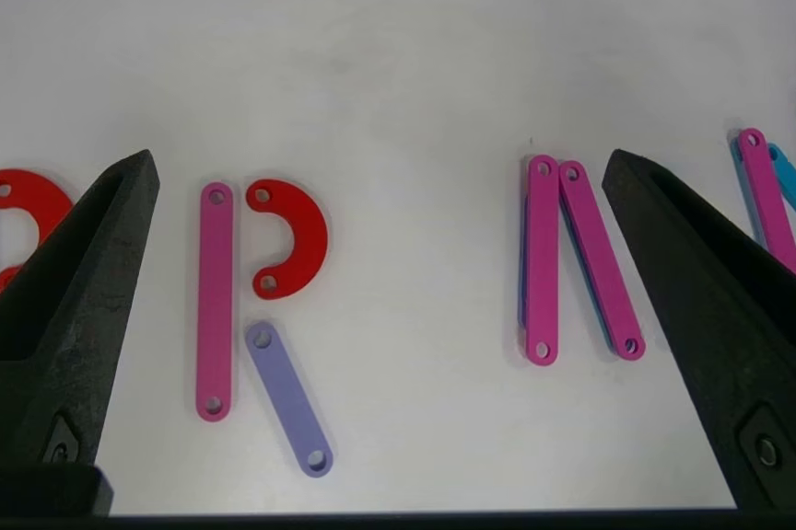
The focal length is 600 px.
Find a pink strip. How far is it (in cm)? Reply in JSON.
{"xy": [216, 213], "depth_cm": 33.3}
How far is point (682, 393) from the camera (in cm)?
37.5
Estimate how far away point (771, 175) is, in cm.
41.6
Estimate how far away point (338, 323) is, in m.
0.341
